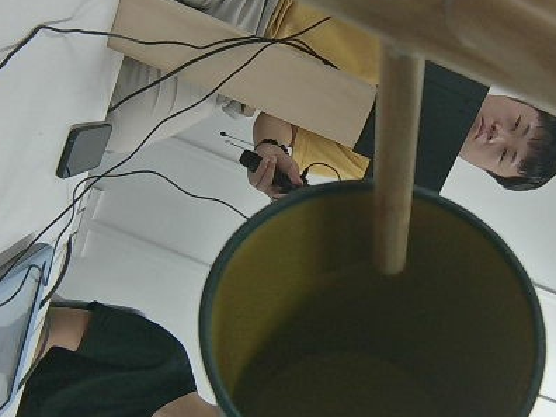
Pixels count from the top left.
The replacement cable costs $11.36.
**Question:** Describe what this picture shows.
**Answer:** A tilted view shows a wooden rod over a round open container, with black cables, a person in a yellow top holding a small black device, and another person in dark clothing nearby.

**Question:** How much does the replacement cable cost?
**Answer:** The replacement cable costs $11.36.

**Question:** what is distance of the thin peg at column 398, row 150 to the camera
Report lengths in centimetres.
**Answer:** 14.4 cm

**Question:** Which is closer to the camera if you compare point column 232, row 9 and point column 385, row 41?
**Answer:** point column 385, row 41

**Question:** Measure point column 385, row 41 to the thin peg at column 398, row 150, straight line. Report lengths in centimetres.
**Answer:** 2.9 cm

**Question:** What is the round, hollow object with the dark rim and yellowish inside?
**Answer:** It looks like an open round container, such as a cup or bucket.

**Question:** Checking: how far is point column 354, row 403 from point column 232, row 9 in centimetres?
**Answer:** 126.1 cm

